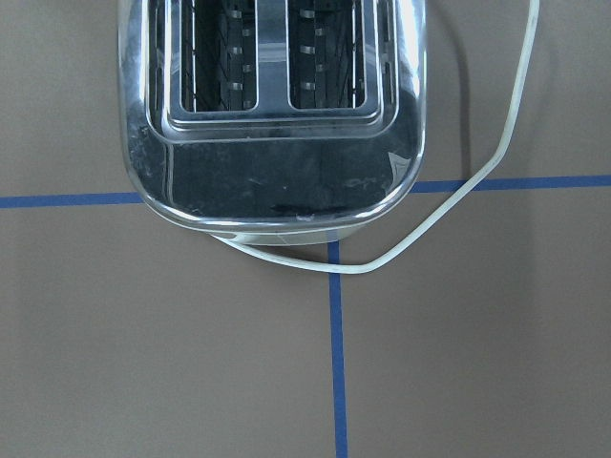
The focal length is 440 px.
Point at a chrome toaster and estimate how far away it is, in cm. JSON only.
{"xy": [271, 105], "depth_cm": 21.6}
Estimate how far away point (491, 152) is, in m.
0.401
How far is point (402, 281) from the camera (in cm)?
39.3
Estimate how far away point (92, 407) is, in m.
0.387
